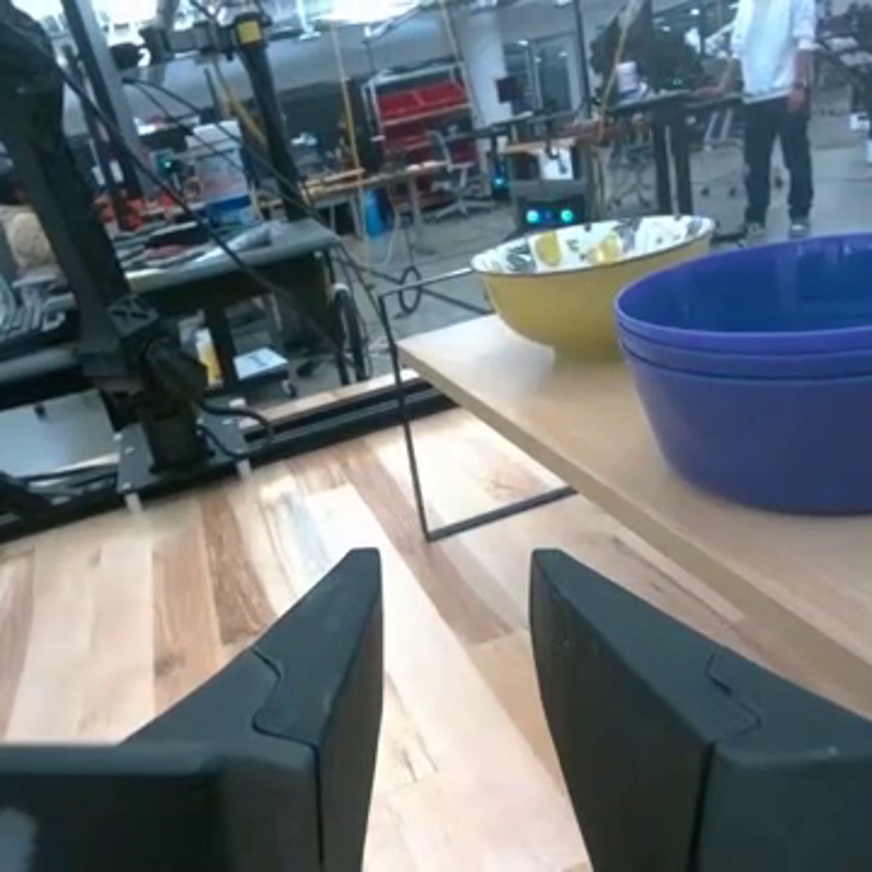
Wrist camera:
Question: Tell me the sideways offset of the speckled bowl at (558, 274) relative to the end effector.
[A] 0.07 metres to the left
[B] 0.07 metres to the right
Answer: [B] 0.07 metres to the right

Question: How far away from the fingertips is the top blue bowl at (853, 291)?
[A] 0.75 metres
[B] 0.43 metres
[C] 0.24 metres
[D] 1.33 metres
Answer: [C] 0.24 metres

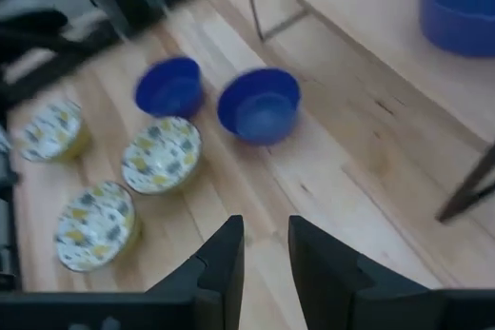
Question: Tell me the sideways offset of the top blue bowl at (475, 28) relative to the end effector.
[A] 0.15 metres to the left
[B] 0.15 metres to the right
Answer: [B] 0.15 metres to the right

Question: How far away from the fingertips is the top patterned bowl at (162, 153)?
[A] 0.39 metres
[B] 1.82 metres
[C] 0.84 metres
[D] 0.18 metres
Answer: [A] 0.39 metres

